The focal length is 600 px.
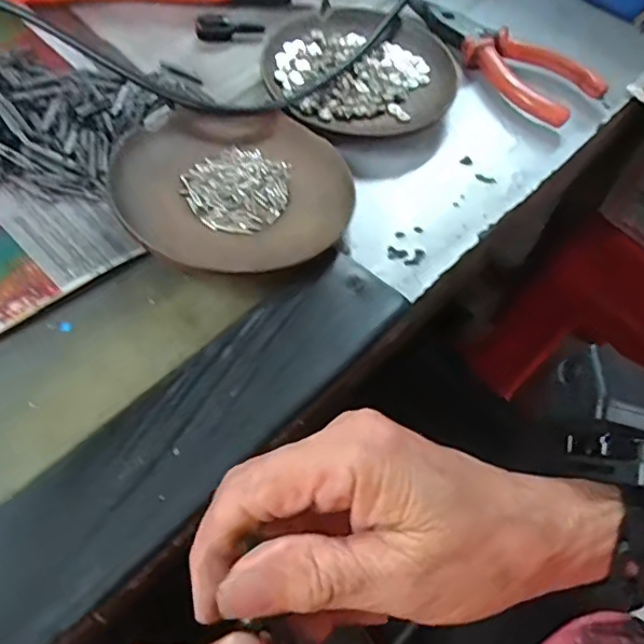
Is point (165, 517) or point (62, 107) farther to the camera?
point (62, 107)

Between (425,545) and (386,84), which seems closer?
(425,545)

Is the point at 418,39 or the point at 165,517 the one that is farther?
the point at 418,39

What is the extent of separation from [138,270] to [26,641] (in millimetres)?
155

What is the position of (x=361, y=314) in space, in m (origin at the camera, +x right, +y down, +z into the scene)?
(0.018, -0.003, 0.268)

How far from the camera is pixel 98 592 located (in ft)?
0.665

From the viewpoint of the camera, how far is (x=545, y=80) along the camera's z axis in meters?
0.385

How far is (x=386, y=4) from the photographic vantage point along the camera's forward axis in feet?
1.279

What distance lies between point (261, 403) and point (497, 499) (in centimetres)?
10.1

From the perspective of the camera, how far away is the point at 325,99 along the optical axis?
0.344m

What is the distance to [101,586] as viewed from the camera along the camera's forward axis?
0.203 meters

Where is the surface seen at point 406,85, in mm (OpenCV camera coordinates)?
(50, -141, 362)

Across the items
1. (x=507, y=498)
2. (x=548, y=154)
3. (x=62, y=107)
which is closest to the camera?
(x=507, y=498)

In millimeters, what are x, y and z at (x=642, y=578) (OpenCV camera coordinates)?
(111, 89, 207)

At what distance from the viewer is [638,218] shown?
0.489 metres

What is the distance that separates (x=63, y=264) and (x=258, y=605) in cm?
18.2

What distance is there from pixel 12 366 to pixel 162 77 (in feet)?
0.646

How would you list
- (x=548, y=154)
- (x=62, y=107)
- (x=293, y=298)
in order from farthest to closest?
(x=548, y=154)
(x=62, y=107)
(x=293, y=298)

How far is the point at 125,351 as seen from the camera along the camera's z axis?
259 millimetres

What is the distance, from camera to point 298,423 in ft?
0.807

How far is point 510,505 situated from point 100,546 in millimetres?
139

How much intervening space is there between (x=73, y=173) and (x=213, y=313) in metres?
0.109

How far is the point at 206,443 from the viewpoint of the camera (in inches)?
9.19
